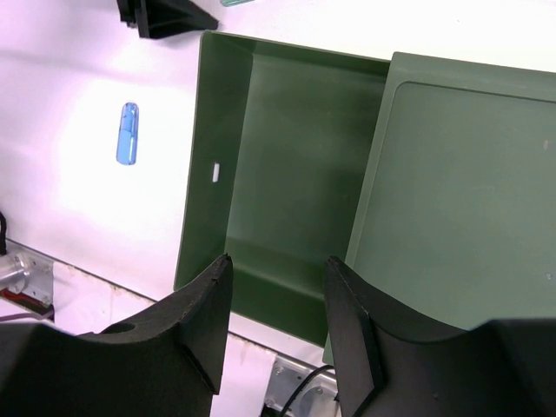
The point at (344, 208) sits 26.5 centimeters from the camera.
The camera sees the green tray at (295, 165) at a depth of 27.2 centimeters.
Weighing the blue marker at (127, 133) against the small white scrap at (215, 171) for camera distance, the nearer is the small white scrap.
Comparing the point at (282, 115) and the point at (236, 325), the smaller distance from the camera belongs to the point at (282, 115).
